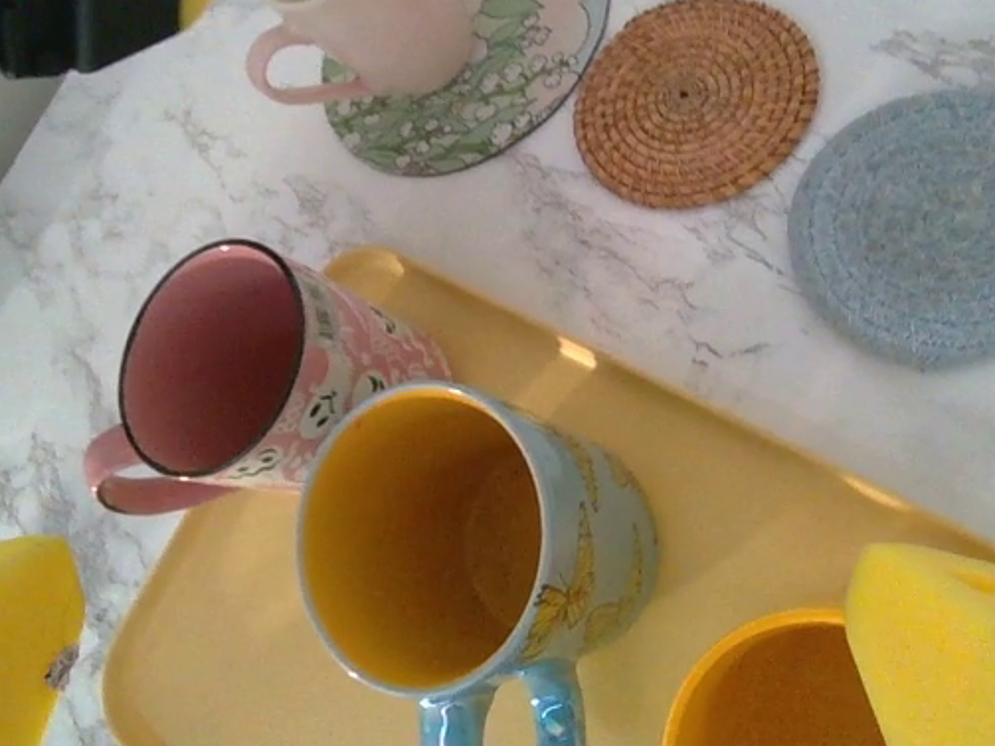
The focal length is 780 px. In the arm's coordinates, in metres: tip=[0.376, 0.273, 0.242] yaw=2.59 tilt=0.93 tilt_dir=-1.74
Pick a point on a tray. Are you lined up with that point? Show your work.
Tray: at (756, 533)
Going straight down, the gripper lands at: (741, 606)
Offset right in the image ≈ 0.009 m
Offset up in the image ≈ 0.024 m
Image right, in the arm's axes = (cos(yaw), sin(yaw)) = (cos(2.59), sin(2.59)) = (-0.852, 0.524)
Image up, in the arm's axes = (-sin(yaw), cos(yaw)) = (-0.524, -0.852)
Move = offset right * image right + offset up * image up = 0.009 * (-0.852, 0.524) + 0.024 * (-0.524, -0.852) = (-0.020, -0.016) m
Target = tip + move = (0.376, 0.273) + (-0.020, -0.016) = (0.356, 0.257) m
Distance to move = sqrt((-0.020)^2 + (-0.016)^2) = 0.026 m
Lined up (within 0.02 m)? 0.026 >= 0.02, so no
